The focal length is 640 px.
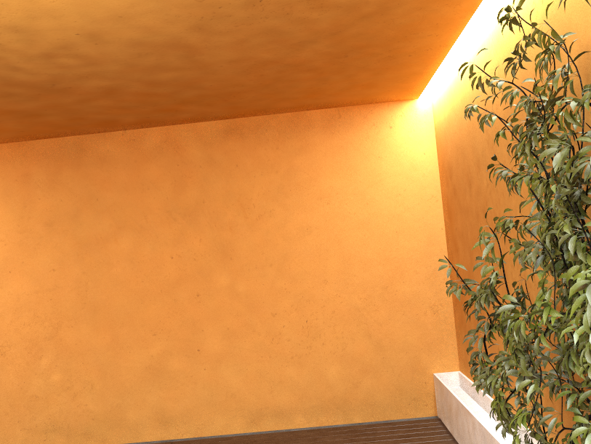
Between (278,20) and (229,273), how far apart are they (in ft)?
9.70

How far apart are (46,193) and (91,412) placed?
85.1 inches

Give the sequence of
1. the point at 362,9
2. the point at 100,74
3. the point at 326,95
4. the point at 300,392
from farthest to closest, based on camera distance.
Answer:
the point at 300,392 → the point at 326,95 → the point at 100,74 → the point at 362,9

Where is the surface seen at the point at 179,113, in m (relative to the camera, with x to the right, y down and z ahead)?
(-1.04, -0.97, 5.81)

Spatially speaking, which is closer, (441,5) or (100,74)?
(441,5)

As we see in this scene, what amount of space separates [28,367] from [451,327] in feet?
13.4

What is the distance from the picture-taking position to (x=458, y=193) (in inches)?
213

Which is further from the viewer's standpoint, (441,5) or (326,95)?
(326,95)

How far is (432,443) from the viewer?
5.18m

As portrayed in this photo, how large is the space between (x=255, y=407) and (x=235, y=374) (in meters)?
0.36

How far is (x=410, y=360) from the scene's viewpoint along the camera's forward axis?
6.06 metres

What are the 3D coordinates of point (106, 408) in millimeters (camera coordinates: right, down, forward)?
(-1819, 1795, 6142)

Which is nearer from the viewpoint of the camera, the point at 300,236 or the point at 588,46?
the point at 588,46

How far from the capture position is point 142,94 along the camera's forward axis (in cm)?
504

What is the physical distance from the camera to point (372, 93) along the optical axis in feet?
19.0

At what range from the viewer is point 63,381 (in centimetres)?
617

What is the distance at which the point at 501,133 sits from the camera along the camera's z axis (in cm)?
273

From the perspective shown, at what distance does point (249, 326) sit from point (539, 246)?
13.8 ft

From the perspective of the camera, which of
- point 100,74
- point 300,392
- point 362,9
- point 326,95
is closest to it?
point 362,9

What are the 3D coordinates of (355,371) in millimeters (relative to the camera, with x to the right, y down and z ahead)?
(572, 1417, 6077)

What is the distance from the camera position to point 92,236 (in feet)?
20.4

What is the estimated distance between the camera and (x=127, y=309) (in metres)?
6.18

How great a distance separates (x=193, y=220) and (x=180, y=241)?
0.24 m
